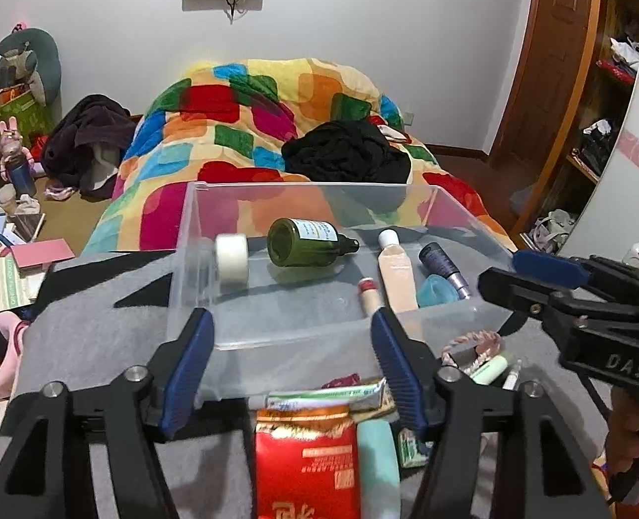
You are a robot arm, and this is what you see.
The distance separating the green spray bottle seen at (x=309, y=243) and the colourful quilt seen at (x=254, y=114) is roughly 61 cm.
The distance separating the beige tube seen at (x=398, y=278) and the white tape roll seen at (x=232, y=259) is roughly 15 cm.
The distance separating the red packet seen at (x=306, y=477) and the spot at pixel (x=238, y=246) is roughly 17 cm.
